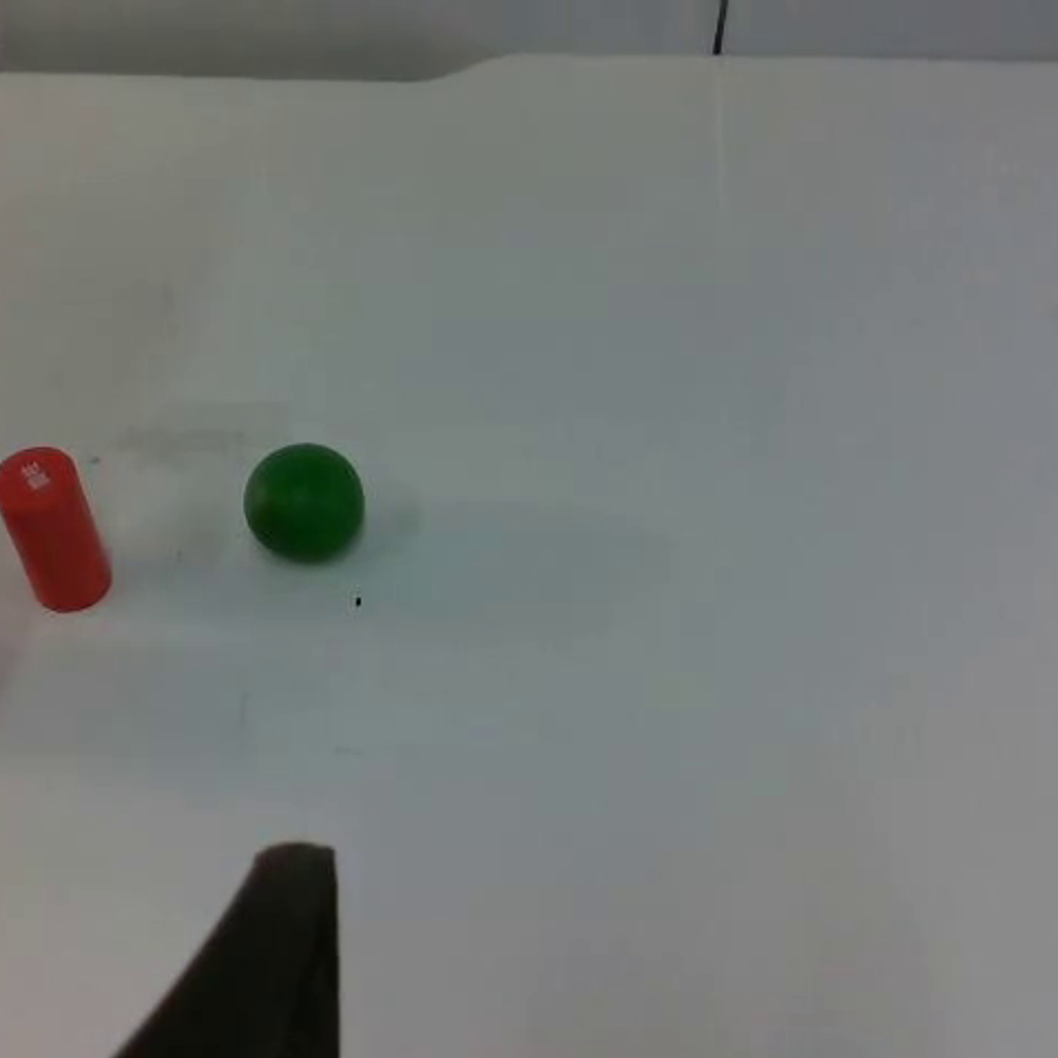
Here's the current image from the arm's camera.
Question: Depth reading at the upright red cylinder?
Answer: Maybe 18.2 inches.

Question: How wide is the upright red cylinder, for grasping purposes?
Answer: Best guess: 1.1 inches.

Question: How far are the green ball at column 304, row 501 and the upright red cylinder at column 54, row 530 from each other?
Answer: Just about 3.4 inches.

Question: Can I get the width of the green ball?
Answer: 1.7 inches

